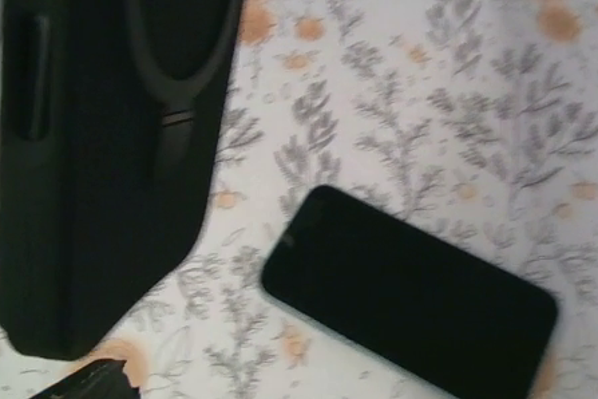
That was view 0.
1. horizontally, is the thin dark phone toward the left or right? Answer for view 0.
Right
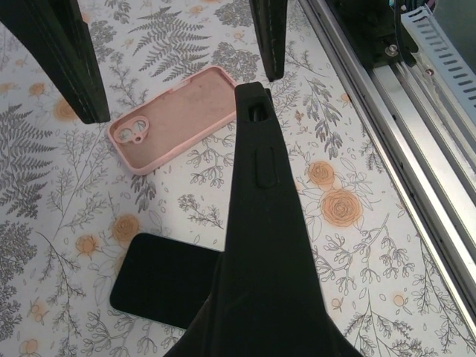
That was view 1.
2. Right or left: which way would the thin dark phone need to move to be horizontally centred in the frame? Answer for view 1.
Right
